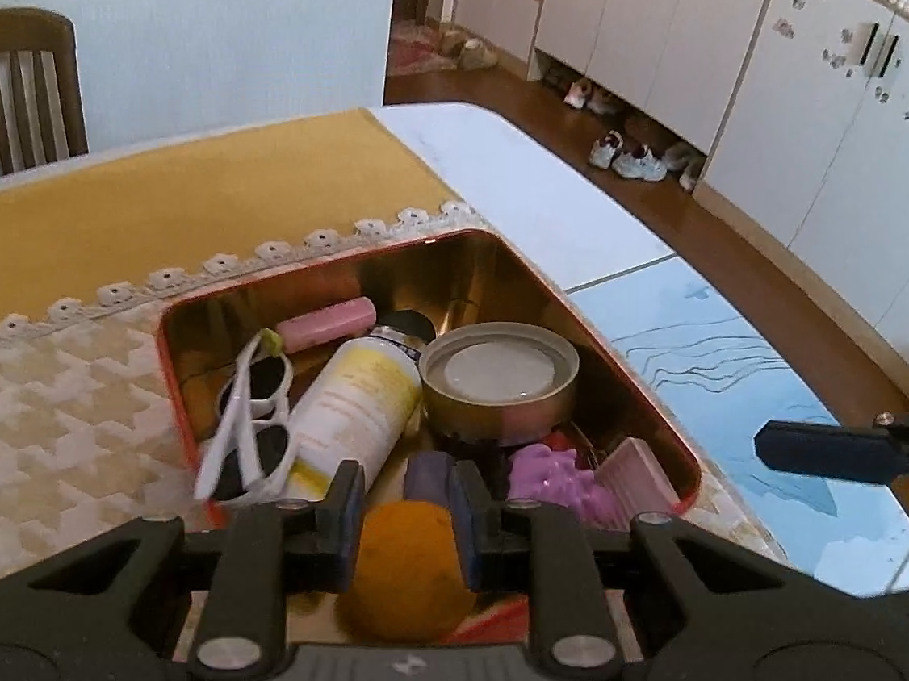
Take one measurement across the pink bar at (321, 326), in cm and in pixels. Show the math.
Actual span ≈ 5.2 cm
Edges: (281, 338), (376, 311)
Apparent span = √((376 - 281)² + (338 - 311)²) = 99 px
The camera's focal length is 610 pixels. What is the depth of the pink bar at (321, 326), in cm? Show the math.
Depth = focal length × actual span / apparent span = 610 × 5.2 / 99 = 32.0 cm
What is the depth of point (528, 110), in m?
2.38
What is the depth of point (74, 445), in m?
0.27
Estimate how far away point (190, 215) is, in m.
0.41
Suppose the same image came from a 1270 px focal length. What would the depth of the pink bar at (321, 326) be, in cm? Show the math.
Depth = focal length × actual span / apparent span = 1270 × 5.2 / 99 = 66.7 cm
